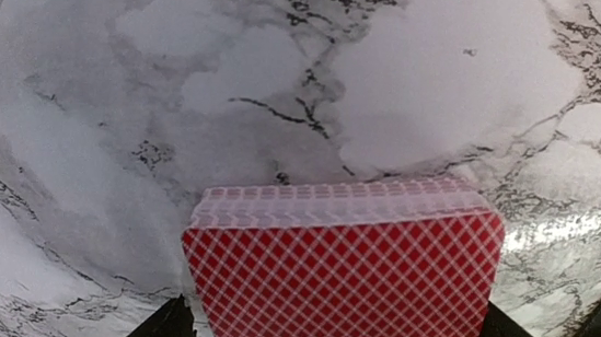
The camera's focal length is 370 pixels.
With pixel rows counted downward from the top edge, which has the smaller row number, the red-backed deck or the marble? the marble
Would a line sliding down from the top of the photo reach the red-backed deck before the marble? no
